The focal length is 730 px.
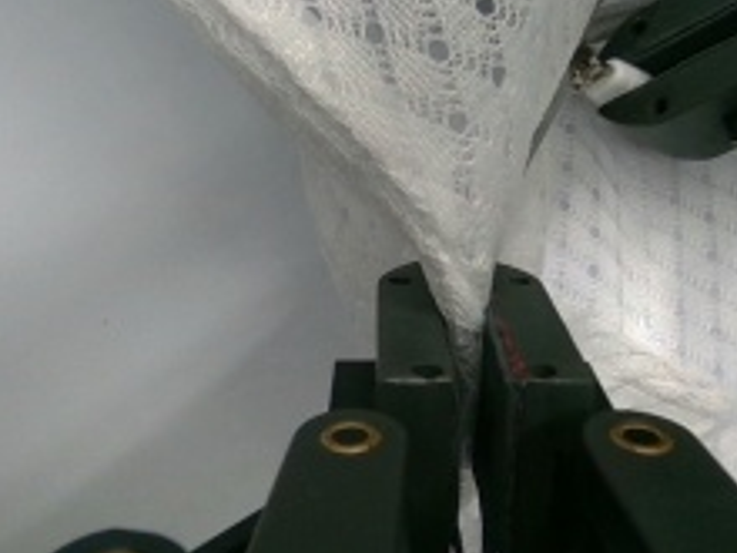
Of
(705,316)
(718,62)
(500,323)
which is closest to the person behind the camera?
(500,323)

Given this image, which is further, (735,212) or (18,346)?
(735,212)

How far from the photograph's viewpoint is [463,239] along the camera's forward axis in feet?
0.290

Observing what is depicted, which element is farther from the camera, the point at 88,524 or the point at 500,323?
the point at 88,524

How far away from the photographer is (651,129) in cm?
12.4

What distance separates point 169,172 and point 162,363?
0.036m

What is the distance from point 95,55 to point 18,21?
16 mm

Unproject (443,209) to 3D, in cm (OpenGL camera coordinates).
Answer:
(0.9, 0.8, -8.8)

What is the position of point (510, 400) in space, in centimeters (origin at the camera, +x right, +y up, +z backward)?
(1.4, -1.2, -7.2)

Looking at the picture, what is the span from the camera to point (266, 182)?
138 mm

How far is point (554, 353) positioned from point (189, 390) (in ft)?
0.233

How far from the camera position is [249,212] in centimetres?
13.6

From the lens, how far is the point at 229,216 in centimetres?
13.5

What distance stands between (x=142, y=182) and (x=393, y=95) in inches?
2.56

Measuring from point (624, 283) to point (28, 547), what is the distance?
0.360 ft

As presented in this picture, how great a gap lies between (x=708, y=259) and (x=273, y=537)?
0.116m

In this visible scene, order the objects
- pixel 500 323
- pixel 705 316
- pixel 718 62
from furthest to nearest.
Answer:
pixel 705 316
pixel 718 62
pixel 500 323

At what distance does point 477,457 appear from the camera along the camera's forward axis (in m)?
0.084

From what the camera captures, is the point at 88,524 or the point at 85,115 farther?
the point at 85,115

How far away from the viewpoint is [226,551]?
6.5 cm

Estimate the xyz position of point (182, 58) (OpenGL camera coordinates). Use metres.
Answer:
(-0.037, 0.043, -0.144)

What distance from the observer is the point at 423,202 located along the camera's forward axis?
88 mm

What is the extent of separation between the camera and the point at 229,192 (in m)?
0.137
